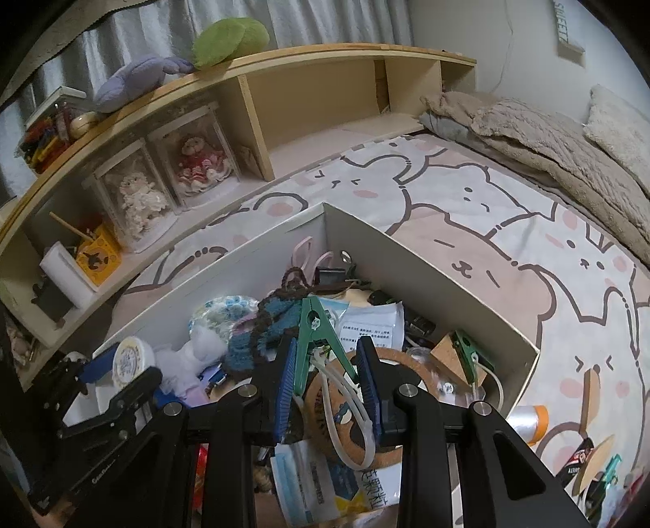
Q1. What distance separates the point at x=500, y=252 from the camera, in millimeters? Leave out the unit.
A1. 349

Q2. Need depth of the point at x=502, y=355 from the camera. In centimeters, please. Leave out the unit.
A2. 16.7

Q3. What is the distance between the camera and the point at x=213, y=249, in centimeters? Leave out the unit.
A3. 39.6

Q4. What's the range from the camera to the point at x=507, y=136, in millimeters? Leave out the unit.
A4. 474

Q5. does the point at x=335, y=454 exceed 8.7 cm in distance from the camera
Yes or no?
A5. Yes

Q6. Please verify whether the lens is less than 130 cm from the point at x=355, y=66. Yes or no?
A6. Yes

